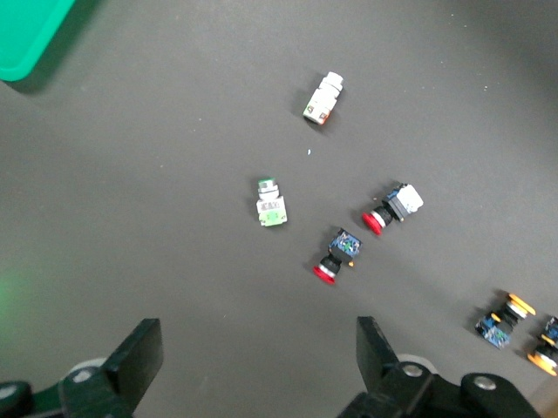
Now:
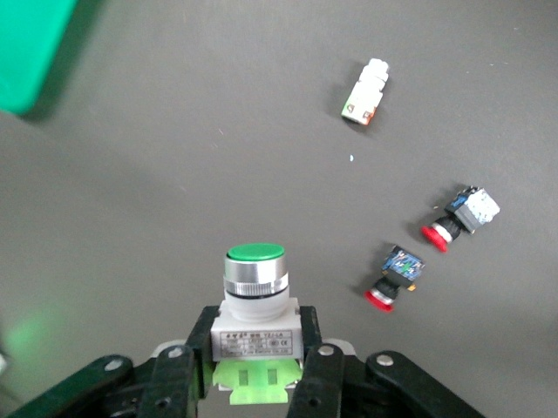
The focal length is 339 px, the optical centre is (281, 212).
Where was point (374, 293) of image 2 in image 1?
[320, 268]
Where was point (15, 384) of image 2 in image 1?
out of view
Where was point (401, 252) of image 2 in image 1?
[344, 233]
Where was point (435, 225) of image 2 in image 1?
[373, 213]
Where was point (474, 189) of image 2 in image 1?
[405, 185]
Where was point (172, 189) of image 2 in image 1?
[151, 165]
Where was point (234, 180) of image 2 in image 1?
[208, 162]
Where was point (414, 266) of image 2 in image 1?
[354, 245]
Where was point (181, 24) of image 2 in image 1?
[173, 24]
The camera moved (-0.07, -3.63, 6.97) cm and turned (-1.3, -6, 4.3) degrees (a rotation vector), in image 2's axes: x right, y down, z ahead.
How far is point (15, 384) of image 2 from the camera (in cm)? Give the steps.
In image 1: out of view, so can't triangulate
Depth ≈ 51.9 cm
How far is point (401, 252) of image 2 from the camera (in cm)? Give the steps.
In image 1: (344, 233)
Lens distortion: small
Corrected for the turn = (344, 233) rotated by (1.3, 6, -4.3) degrees = (383, 219)
Parallax in y = 219 − 252 = -33 px
Pixels from centre = 219 − 212 = 7 px
Depth = (focal length × move down − pixels from centre × move ahead) / parallax = (339 × (-3.63) − 7 × 6.97) / (-33) = (-1230.57 − 48.79) / (-33) = -1279.36 / (-33) = 38.8 cm
